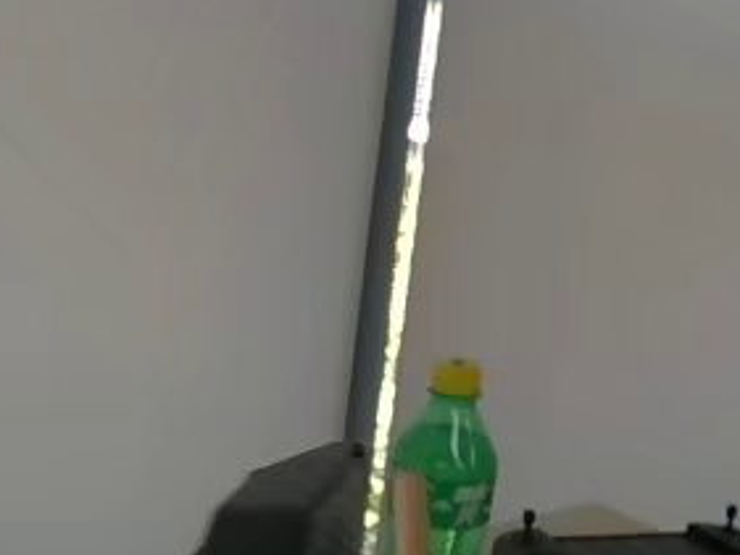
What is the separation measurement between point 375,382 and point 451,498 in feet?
1.254

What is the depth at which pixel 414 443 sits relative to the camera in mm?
628

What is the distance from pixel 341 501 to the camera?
86 mm

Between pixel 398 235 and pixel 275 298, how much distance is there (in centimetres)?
13.1

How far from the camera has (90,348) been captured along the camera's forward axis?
2.674ft

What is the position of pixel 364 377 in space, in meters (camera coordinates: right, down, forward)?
(-0.005, 0.097, 0.990)

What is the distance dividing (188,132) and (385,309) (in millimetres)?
255

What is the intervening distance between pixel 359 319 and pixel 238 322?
12.7cm

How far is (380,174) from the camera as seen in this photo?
0.937 m

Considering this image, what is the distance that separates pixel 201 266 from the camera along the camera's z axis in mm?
859

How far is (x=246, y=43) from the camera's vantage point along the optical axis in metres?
0.841

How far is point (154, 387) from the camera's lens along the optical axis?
85.4cm

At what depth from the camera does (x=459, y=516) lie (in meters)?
0.610

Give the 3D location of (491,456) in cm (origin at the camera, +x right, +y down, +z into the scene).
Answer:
(7.4, 11.1, 63.4)

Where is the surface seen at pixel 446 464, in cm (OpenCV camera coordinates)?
(4.5, 11.2, 61.5)

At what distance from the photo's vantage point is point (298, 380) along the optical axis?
94.5 centimetres
